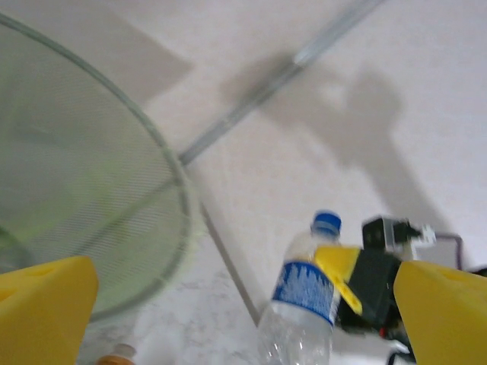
Query: Which direction in the picture, left or right, would the bottle @ column 297, row 322 travel if it were pushed directly away from the gripper?
Result: right
Query: Turned upside down by a half turn, would the image show the cap @ column 327, row 222 in its right half?
Result: no
Query: As the camera sees it, are both 'the gripper isn't right of the cap @ column 327, row 222' and 'the cap @ column 327, row 222 isn't left of the gripper' true?
Result: yes
Query: If the image is read out row by row starting from the top, is the bottle @ column 297, row 322 reached before the cap @ column 327, row 222?
Result: no
Query: I want to add a text label beside the bottle @ column 297, row 322 on its side facing the gripper. Should it go to the right or left of the bottle @ column 297, row 322?
Result: left
